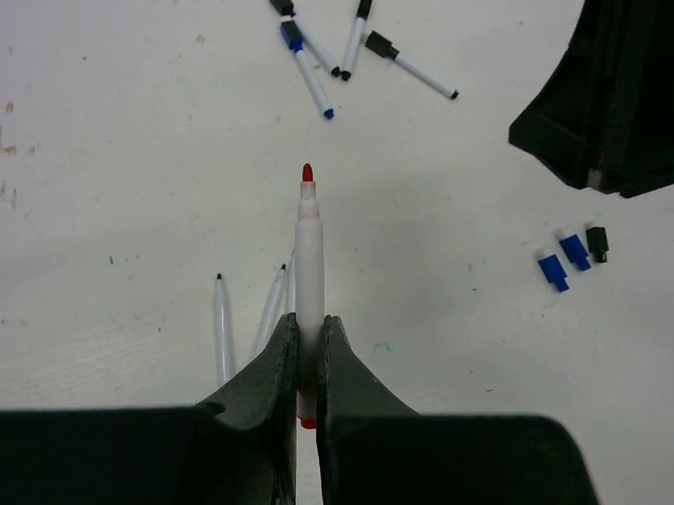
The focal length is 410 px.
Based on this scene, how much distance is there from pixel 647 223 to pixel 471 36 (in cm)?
26.4

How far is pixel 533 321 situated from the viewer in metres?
0.354

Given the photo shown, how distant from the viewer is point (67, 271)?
29.5 centimetres

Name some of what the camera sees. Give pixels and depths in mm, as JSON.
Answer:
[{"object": "red pen", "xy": [308, 247], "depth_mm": 122}]

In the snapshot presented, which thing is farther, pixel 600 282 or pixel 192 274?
pixel 600 282

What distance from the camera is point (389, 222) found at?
353 mm

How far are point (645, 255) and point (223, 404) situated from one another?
0.451m

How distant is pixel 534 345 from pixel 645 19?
267mm

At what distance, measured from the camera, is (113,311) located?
0.962ft

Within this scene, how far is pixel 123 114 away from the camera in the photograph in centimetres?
33.5

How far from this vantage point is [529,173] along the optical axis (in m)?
0.396

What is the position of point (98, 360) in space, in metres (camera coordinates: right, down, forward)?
(-0.170, 0.073, 0.283)

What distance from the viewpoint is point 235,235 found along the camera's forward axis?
325 mm

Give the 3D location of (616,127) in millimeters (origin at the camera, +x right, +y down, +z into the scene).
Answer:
(109, -51, 162)

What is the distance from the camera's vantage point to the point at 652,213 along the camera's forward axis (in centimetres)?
41.1

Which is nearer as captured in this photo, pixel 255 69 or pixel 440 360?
pixel 440 360

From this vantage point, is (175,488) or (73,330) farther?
(73,330)

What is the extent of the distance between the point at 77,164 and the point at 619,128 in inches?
13.94
